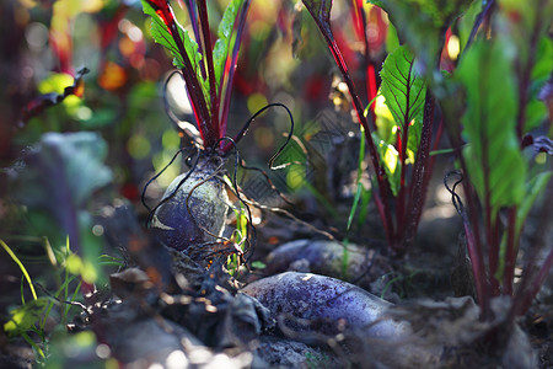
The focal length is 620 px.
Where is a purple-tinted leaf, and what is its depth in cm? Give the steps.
Position in the image: (55, 97)
Edge pixels: (23, 116), (89, 70)
Size in pixels = √((89 − 23)² + (116 − 70)²) = 80 px
Actual size ≈ 8.8 cm
Depth = focal length × actual size ÷ size in pixels = 620 × 8.8 ÷ 80 = 68.2 cm
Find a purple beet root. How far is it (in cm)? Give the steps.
Position in the image: (193, 208)
Edge pixels: (171, 247), (220, 159)
Size in pixels = √((220 − 171)² + (247 − 159)²) = 101 px
Actual size ≈ 9.1 cm
Depth = focal length × actual size ÷ size in pixels = 620 × 9.1 ÷ 101 = 55.9 cm
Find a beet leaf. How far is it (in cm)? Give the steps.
Position in the image: (492, 126)
Edge pixels: (483, 41), (494, 217)
Size in pixels = √((494 − 483)² + (217 − 41)²) = 176 px
Actual size ≈ 11.9 cm
Depth = focal length × actual size ÷ size in pixels = 620 × 11.9 ÷ 176 = 41.9 cm
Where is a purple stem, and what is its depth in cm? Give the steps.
Position in the image: (420, 172)
Edge pixels: (406, 249), (429, 89)
Size in pixels = √((429 − 406)² + (249 − 89)²) = 162 px
Actual size ≈ 14.9 cm
Depth = focal length × actual size ÷ size in pixels = 620 × 14.9 ÷ 162 = 57.0 cm
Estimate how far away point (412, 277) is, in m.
0.641
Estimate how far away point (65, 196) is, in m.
0.438
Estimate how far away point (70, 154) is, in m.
0.433
